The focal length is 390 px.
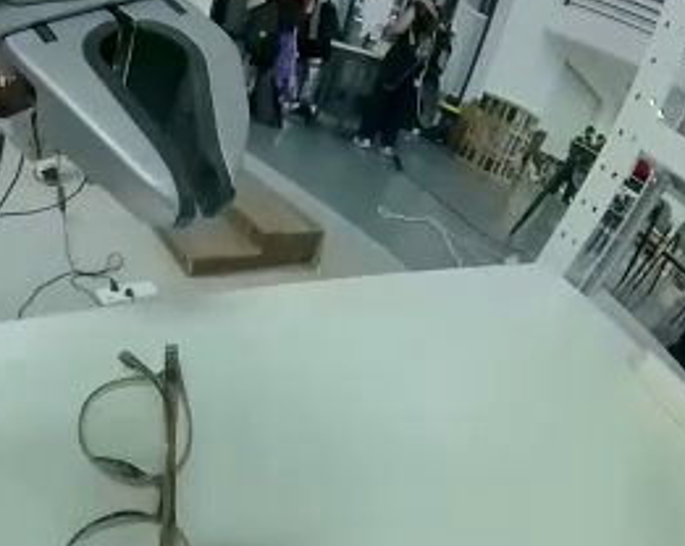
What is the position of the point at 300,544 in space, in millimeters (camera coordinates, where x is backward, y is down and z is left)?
(-138, 109, 10)

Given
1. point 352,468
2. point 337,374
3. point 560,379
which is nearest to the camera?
point 352,468

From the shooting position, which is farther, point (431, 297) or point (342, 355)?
point (431, 297)

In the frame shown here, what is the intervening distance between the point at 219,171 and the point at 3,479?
0.15 meters

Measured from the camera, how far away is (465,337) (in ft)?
1.11

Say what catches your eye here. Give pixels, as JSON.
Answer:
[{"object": "glasses", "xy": [164, 518]}]

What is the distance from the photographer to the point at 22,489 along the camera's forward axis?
10.1 centimetres

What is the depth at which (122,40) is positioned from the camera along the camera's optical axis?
0.15 m

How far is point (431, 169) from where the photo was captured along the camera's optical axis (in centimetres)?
353.4

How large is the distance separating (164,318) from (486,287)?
1.148 ft

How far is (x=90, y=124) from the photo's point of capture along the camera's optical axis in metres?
0.12

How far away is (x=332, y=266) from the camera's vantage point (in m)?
1.88

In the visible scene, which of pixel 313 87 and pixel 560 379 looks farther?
pixel 313 87

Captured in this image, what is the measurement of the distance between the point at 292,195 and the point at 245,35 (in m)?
1.69

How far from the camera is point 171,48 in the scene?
0.16m

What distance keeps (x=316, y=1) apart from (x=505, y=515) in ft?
12.41

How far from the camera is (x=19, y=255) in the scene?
4.344 ft

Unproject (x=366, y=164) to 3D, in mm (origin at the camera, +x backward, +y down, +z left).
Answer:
(-2918, -760, -180)
